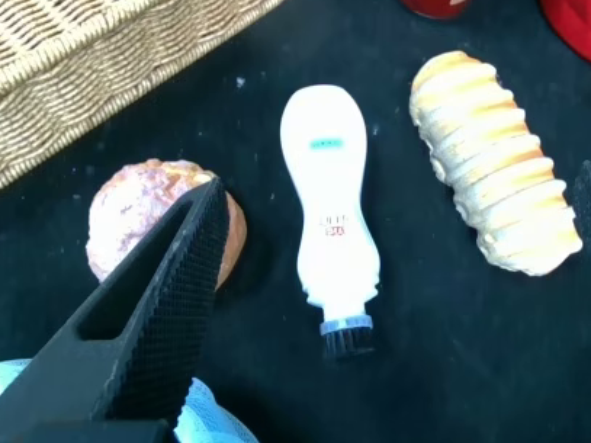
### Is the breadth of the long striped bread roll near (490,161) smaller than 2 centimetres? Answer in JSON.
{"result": false}

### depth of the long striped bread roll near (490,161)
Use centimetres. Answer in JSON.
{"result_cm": 26.5}

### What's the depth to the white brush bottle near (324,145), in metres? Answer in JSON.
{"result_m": 0.255}

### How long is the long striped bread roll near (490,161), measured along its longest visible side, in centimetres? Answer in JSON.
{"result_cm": 14.5}

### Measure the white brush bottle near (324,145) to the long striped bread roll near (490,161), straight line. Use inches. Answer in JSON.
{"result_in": 3.7}

